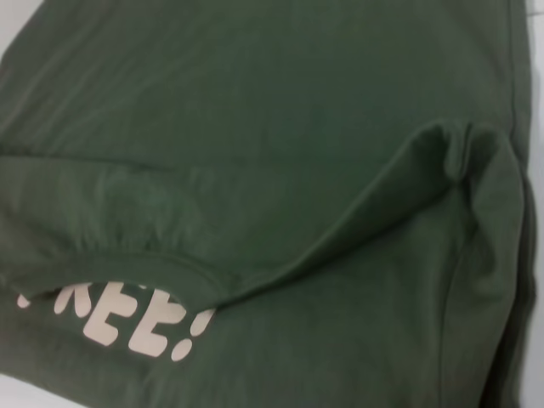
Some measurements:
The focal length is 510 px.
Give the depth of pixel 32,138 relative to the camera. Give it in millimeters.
448mm

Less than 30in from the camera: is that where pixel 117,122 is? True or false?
true

